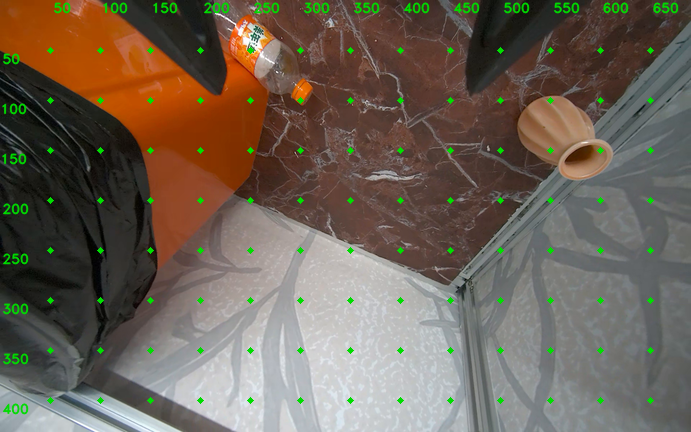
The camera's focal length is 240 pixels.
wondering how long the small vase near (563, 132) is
0.114 meters
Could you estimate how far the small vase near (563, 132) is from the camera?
0.245 meters
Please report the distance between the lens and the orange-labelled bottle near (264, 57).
0.323 meters
